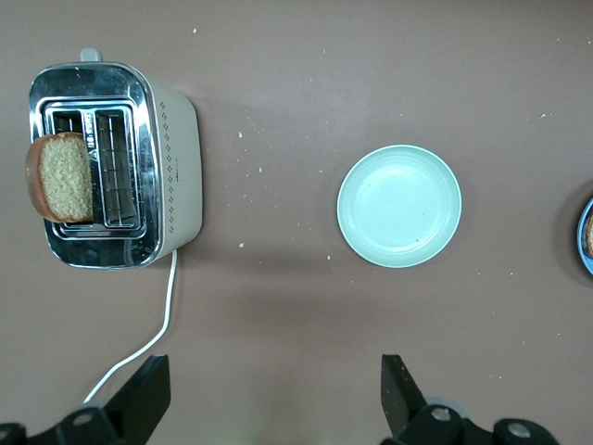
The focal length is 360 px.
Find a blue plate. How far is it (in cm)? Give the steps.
Pixel: (400, 195)
Edge pixels: (337, 206), (460, 206)
Span in the image = 460 - 337 = 123 px
Real span: about 19.7 cm
Distance from the camera = focal length * real span / span in the image = 360 * 19.7 / 123 = 57.7 cm
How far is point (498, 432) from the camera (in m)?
0.10
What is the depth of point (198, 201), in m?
0.57
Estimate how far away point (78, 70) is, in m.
0.41
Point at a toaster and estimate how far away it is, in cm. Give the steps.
Pixel: (136, 124)
Edge pixels: (108, 62), (125, 267)
Span in the image = sqrt((125 - 108)^2 + (267 - 62)^2) = 206 px
Real span: about 24.1 cm
Distance from the camera = focal length * real span / span in the image = 360 * 24.1 / 206 = 42.1 cm
